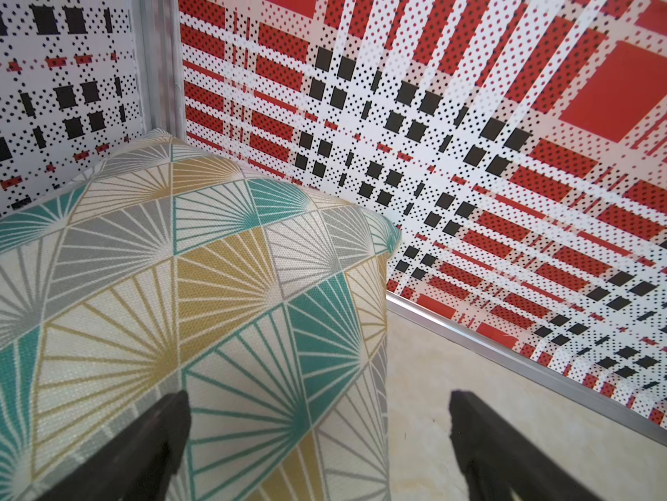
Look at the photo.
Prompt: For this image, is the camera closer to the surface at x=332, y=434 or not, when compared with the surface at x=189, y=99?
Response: Yes.

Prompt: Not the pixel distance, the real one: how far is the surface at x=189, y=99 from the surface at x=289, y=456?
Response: Roughly 47.3 centimeters.

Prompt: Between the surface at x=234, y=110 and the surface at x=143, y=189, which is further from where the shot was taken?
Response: The surface at x=234, y=110.

